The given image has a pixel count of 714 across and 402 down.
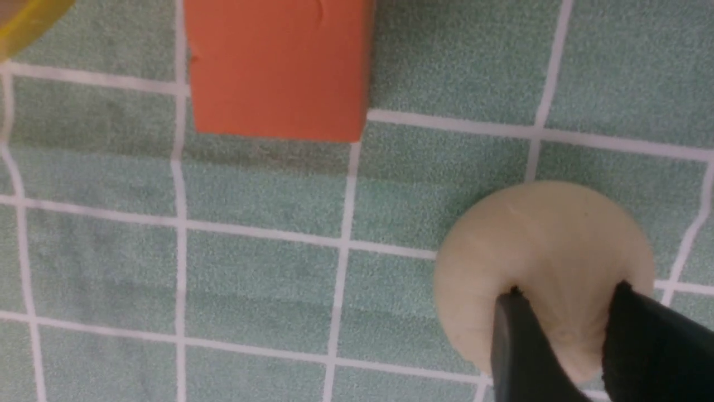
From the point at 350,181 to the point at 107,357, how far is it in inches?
4.02

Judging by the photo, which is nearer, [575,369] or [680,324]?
[680,324]

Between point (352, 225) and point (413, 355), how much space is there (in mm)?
47

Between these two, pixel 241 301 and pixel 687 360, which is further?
pixel 241 301

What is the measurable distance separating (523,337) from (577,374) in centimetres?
3.7

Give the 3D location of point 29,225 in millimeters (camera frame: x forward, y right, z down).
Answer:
(156, -104, 5)

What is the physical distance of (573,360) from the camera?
0.387ft

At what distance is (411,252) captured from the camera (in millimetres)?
151

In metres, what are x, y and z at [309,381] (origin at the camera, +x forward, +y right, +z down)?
(0.167, -0.019, 0.056)

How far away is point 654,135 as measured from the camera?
137 mm

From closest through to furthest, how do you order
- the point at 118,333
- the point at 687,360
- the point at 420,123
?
the point at 687,360 → the point at 420,123 → the point at 118,333

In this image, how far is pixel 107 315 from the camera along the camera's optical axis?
164 mm

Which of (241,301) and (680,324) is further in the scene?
(241,301)

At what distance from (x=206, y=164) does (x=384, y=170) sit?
0.169ft

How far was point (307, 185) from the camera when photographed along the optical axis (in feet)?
0.480

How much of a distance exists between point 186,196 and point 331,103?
2.66 inches

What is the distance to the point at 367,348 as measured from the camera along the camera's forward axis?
16.1 centimetres

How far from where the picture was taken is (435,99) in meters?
0.137

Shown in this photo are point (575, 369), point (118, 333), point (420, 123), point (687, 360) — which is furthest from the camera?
point (118, 333)

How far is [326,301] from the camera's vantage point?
158 millimetres

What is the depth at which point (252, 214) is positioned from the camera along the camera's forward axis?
5.94 inches

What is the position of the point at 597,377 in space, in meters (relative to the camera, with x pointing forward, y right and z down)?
(0.158, 0.071, 0.052)

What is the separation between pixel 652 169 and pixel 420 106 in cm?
6.6
